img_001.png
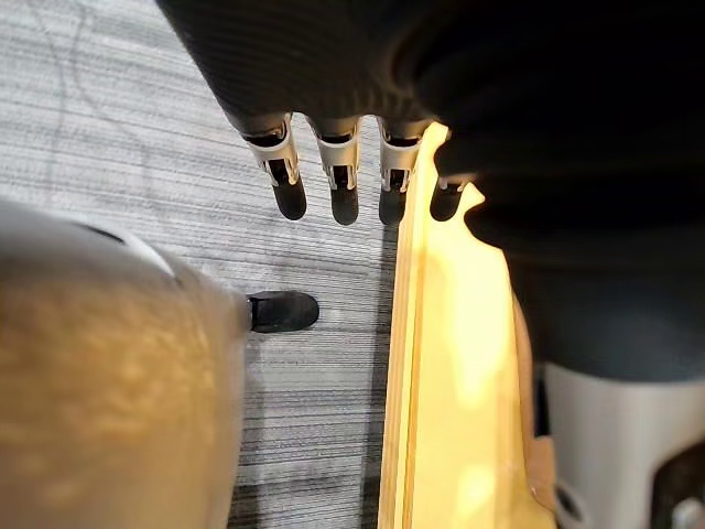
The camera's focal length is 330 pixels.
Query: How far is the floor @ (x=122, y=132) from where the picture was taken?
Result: 49.1 cm
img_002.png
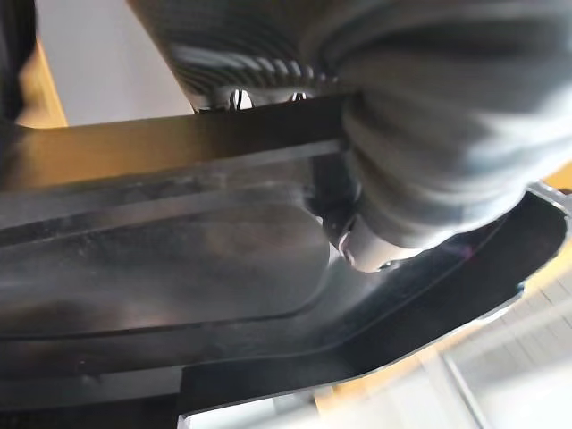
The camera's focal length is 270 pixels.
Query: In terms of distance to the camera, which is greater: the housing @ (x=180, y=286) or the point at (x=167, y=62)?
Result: the housing @ (x=180, y=286)
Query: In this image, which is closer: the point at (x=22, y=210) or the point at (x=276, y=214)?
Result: the point at (x=22, y=210)
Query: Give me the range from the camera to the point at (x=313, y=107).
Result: 7.0 cm
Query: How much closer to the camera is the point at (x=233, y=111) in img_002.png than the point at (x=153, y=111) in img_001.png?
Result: 43.2 cm
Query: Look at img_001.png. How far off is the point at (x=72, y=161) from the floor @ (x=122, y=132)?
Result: 7.9 cm
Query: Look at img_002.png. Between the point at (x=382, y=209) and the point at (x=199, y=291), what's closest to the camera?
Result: the point at (x=382, y=209)
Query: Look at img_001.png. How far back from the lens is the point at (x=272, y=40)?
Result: 5.9 cm
